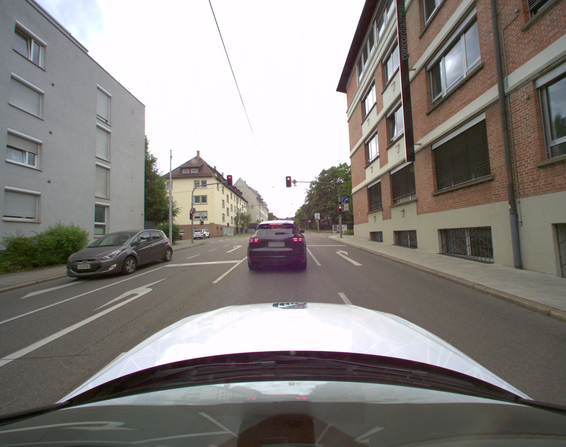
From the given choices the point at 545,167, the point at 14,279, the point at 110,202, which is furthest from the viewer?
the point at 110,202

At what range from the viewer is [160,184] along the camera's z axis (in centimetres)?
2166

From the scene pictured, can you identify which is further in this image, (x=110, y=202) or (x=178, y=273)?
(x=110, y=202)

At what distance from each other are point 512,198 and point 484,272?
2.28 m

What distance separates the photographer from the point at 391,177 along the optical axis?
43.8 ft

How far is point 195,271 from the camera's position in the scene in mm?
7220

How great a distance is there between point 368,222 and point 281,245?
41.0ft

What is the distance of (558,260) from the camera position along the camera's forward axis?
5.17 m

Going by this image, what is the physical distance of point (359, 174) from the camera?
19.0m

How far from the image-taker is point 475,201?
7298mm

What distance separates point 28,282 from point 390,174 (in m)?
17.0

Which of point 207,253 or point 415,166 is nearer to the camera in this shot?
point 415,166

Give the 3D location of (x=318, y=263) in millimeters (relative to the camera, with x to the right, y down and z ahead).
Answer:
(1193, 1548, 7981)

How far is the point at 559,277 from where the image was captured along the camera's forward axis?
487 centimetres

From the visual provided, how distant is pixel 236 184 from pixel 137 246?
64.7 m

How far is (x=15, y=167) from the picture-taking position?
10.2m

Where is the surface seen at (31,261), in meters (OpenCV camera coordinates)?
(-10.42, 1.58, 8.64)

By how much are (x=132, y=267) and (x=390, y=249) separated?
11.3m

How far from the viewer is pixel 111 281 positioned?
21.6ft

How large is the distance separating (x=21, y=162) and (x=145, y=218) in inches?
393

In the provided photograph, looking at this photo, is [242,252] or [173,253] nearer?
[173,253]

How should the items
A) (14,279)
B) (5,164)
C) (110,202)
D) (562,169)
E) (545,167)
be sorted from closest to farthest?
(562,169), (545,167), (14,279), (5,164), (110,202)

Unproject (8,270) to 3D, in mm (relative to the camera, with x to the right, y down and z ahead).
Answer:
(-11010, 1869, 8373)
